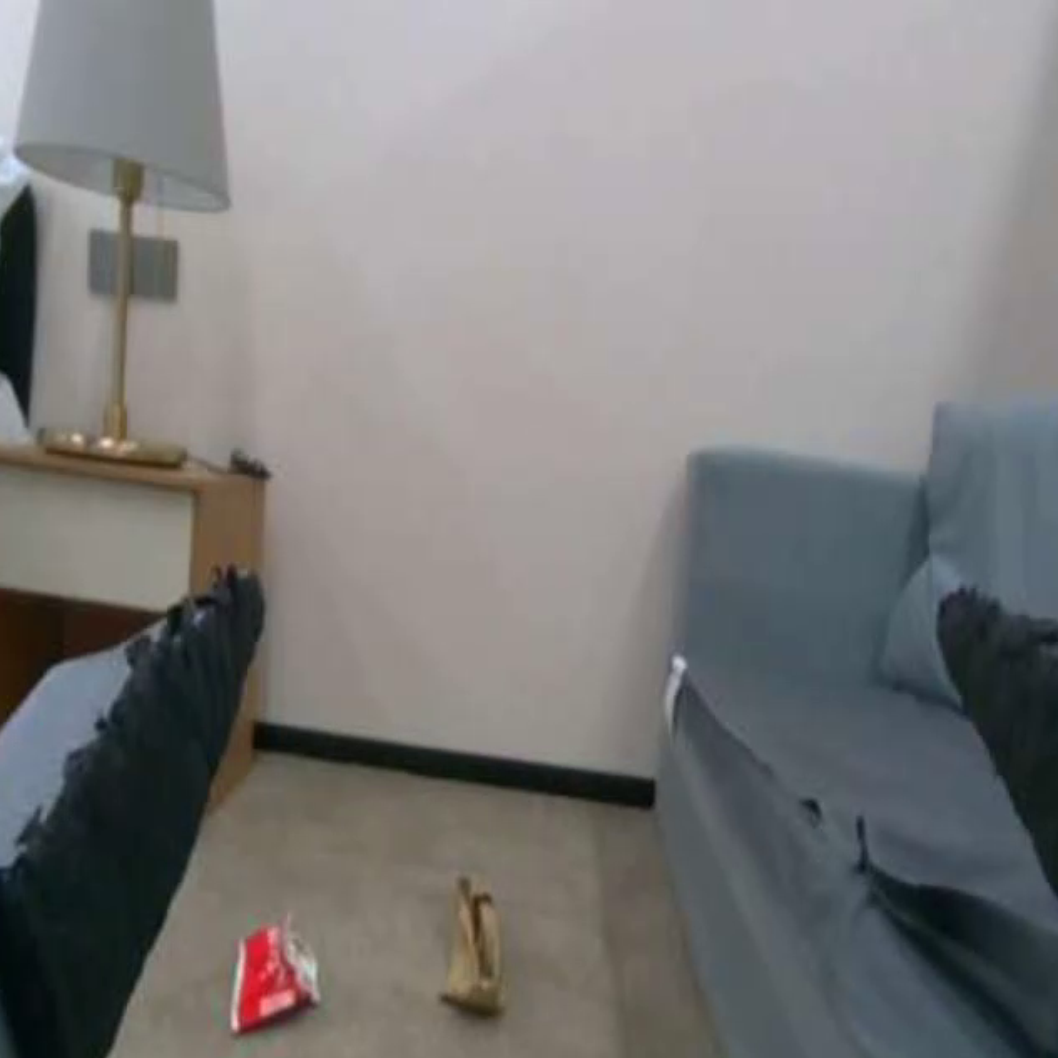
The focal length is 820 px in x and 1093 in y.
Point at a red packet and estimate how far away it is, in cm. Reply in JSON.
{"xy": [273, 980], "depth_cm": 98.8}
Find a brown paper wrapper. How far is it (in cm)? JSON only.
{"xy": [472, 950], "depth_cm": 108.2}
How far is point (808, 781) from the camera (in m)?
0.842
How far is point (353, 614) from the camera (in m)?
1.699
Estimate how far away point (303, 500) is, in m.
1.686
